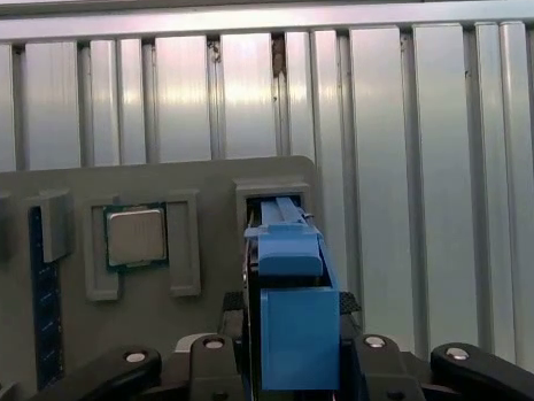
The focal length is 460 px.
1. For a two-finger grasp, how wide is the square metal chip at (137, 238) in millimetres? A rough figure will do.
32 millimetres
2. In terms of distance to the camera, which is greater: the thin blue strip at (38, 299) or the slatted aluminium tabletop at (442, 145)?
The slatted aluminium tabletop
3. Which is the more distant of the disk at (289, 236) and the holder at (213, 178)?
The holder
